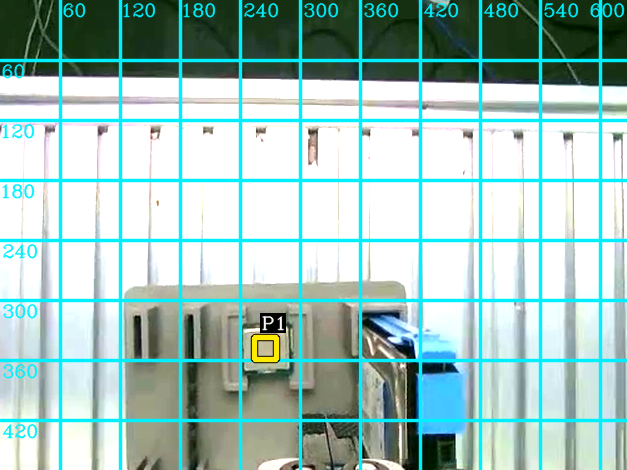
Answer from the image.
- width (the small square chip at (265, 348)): 3 centimeters
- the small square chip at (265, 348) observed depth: 35 centimeters
